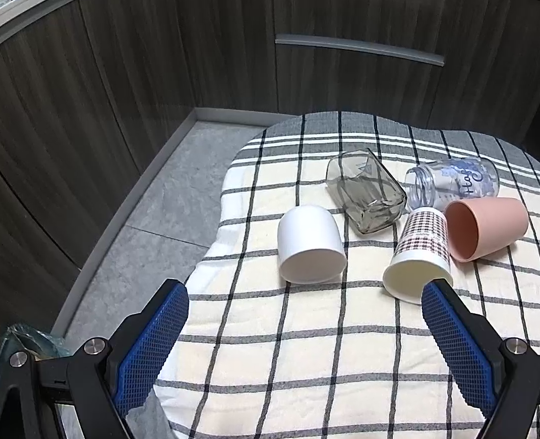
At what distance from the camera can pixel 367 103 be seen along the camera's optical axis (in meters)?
1.06

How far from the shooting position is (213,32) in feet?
3.27

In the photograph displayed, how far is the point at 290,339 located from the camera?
0.978 feet

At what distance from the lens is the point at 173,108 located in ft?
3.80

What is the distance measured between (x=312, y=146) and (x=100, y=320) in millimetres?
825

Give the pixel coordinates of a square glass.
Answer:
[367,198]

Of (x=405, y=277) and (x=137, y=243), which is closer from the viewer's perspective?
(x=405, y=277)

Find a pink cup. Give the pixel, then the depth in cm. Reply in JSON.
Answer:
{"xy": [487, 227], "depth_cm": 28.0}

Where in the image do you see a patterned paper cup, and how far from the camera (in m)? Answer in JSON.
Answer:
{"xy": [419, 261], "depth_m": 0.264}

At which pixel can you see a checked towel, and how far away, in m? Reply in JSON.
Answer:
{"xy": [308, 359], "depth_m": 0.283}

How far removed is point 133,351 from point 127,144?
1.02 metres

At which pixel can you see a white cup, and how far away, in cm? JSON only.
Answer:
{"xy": [311, 243], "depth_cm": 28.8}

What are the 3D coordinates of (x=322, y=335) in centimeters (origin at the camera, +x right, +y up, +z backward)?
(5.1, -11.9, -29.8)

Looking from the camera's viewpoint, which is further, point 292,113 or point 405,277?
point 292,113

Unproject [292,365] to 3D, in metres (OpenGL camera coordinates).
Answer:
(0.019, -0.144, -0.281)

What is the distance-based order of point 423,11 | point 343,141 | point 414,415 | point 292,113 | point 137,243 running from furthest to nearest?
point 292,113
point 137,243
point 423,11
point 343,141
point 414,415

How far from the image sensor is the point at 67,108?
65.5 centimetres

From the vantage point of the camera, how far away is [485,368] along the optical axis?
0.06 metres

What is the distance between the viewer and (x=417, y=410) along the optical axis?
0.23 metres

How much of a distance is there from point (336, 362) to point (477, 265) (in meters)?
0.21

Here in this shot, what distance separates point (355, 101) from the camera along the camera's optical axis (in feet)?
3.50

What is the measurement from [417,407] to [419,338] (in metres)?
0.08

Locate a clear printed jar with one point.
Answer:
(452, 180)
